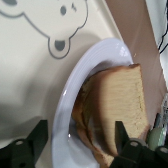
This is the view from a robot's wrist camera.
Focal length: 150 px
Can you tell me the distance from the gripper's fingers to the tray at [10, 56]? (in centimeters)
10.3
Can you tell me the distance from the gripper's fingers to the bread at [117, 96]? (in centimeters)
7.1
